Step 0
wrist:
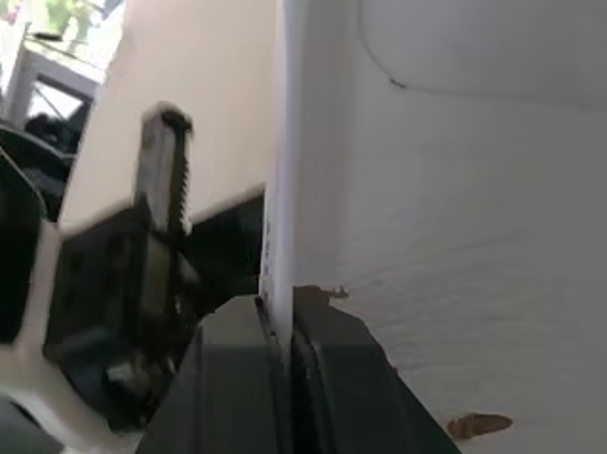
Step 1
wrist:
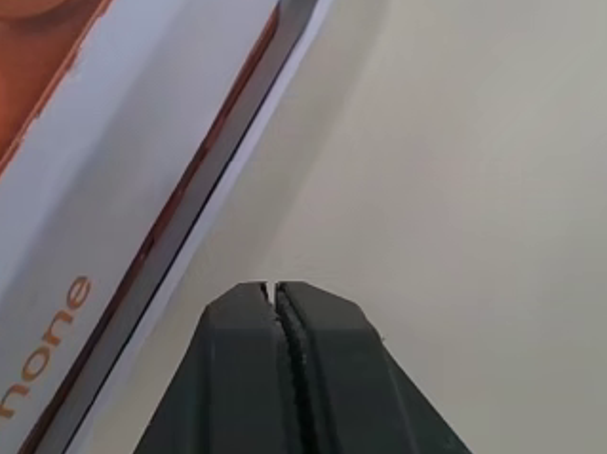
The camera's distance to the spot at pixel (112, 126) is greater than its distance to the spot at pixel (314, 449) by 1 inch.
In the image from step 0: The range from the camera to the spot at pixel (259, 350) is 3 inches.
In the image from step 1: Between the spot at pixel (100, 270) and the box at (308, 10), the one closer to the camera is the spot at pixel (100, 270).
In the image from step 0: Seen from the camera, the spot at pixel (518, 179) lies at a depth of 5 inches.
